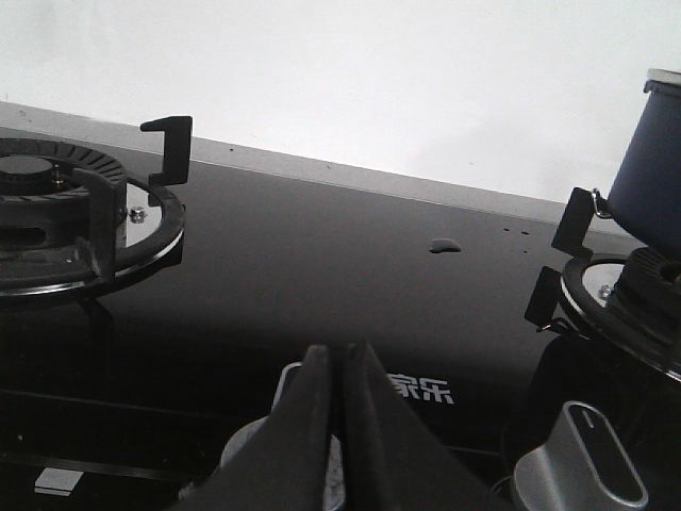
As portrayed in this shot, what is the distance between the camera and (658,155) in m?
0.287

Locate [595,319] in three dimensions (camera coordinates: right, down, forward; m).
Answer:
(0.153, 0.052, 0.318)

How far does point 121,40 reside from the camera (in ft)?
1.682

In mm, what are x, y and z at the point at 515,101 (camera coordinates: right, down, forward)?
(181, -138, 548)

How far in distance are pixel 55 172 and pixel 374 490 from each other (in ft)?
1.025

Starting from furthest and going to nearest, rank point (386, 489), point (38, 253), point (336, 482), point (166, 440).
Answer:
point (38, 253) → point (166, 440) → point (336, 482) → point (386, 489)

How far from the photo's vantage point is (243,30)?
51.0cm

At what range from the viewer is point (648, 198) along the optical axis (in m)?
0.292

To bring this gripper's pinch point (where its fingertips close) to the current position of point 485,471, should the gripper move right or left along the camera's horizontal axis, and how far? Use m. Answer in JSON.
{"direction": "right", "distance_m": 0.056}

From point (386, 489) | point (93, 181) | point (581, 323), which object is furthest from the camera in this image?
point (581, 323)

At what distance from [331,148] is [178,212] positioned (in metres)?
0.243

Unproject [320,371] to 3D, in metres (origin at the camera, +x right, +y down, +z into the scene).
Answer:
(-0.004, 0.025, 0.097)

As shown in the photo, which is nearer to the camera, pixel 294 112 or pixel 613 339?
pixel 613 339

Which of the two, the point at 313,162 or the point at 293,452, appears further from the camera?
the point at 313,162

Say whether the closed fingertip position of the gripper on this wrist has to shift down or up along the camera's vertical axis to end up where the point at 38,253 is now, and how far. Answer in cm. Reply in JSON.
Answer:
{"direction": "up", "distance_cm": 2.3}

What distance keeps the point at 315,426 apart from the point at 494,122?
0.525 meters

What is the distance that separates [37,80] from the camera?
0.526m

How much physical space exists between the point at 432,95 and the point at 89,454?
0.459 meters

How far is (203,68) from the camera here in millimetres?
525

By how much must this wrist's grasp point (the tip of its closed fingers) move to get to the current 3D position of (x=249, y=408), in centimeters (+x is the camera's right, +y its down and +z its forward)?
(-3.6, 3.7, 9.6)

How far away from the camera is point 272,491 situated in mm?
63

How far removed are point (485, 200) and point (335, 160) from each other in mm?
164

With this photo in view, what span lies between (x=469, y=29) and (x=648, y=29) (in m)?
0.178

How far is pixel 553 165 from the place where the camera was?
577 millimetres

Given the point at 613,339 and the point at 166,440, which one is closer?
the point at 166,440

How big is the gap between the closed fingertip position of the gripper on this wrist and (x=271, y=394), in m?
0.114

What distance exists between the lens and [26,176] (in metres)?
0.292
